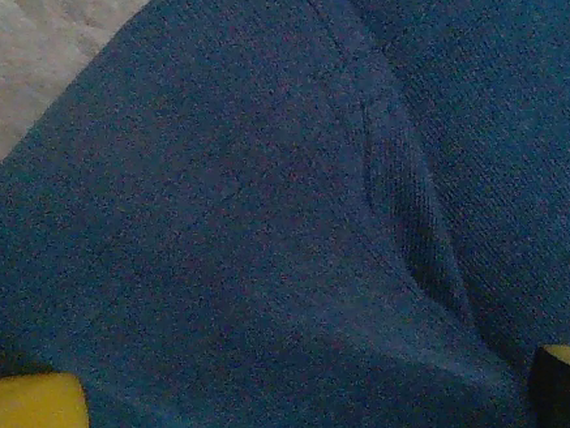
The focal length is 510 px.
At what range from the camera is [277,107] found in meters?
0.079

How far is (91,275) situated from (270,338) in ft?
0.103

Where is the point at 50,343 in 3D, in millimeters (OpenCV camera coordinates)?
(-39, 22, 87)

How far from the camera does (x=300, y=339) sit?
90 millimetres

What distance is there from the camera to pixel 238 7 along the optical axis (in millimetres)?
74

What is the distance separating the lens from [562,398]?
8.3 centimetres

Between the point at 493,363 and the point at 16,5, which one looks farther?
the point at 493,363

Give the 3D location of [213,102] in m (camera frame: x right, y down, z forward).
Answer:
(-0.011, -0.017, 0.078)

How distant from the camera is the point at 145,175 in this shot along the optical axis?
0.264 feet

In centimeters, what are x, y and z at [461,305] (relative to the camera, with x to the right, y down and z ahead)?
(3.1, 1.6, 9.2)

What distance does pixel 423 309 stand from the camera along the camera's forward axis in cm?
9.1

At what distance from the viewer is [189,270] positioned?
8.5 cm

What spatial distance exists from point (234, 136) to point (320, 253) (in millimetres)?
24

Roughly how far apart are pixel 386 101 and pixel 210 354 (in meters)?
0.052

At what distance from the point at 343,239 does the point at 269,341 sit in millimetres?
22

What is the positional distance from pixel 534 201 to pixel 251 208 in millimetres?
49

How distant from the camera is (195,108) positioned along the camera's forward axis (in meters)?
0.078

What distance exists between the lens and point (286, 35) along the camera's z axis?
76 millimetres

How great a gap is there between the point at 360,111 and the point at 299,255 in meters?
0.025
